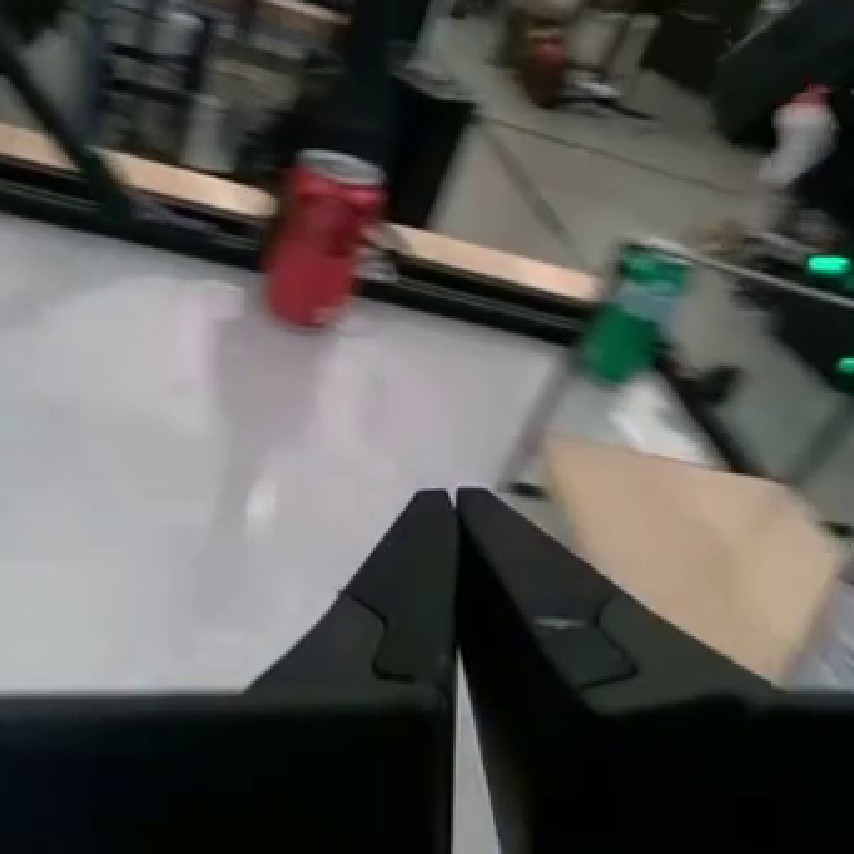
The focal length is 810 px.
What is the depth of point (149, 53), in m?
3.069
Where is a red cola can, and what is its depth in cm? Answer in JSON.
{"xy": [334, 194], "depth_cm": 57.3}
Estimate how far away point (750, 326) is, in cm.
351.1
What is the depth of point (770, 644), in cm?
41.7
